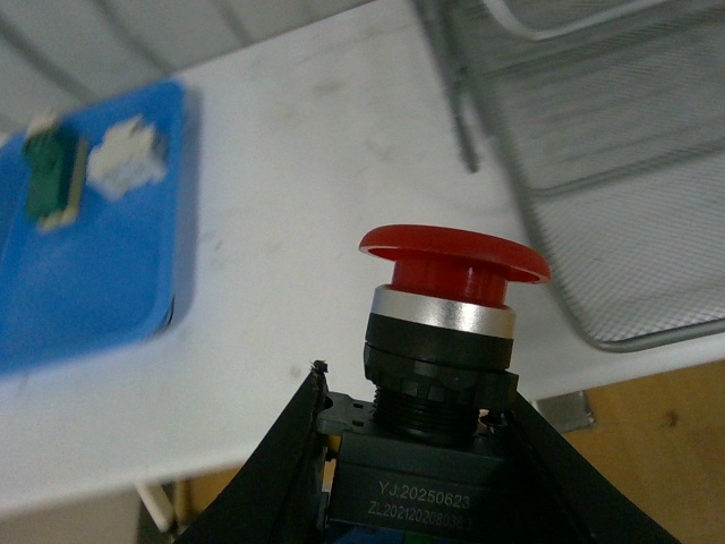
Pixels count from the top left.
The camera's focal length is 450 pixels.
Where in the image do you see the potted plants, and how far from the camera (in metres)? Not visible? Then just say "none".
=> none
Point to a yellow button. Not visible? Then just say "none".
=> none
